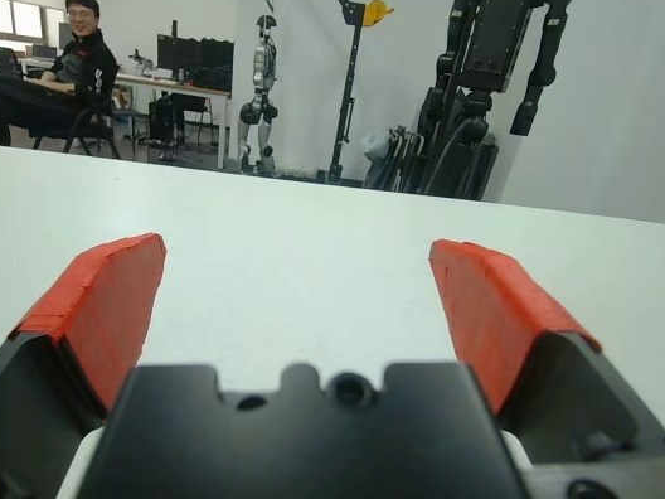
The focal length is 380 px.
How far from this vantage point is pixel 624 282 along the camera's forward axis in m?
0.481

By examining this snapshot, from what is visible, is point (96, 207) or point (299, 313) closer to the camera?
point (299, 313)

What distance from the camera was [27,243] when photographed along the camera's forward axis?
1.021 ft

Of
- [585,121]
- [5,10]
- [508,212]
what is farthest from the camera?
[5,10]

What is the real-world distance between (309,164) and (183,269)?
3.003m

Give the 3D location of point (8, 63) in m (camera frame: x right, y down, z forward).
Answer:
(-2.311, -1.333, 2.593)

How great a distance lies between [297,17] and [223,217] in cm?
294.8

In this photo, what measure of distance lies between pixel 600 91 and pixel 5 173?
3.109 metres

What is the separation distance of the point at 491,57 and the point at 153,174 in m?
1.915

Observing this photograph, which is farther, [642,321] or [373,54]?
[373,54]

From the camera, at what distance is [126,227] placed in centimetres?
38.2

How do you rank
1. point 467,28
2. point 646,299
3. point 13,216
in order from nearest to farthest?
point 13,216 → point 646,299 → point 467,28

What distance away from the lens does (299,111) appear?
3.106 m

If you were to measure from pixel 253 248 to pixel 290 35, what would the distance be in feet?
9.902

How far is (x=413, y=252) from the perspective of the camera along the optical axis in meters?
0.454

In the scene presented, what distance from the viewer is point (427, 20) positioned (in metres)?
2.968

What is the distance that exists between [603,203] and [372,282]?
3.050 m

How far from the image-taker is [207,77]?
3.616m

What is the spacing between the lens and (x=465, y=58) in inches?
79.04

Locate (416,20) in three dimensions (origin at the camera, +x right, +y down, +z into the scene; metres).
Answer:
(0.601, -1.658, 2.969)

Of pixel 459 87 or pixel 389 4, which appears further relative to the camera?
pixel 389 4

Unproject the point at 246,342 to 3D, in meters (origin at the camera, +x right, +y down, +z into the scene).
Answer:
(-0.057, 0.061, 0.243)

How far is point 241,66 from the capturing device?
3075mm
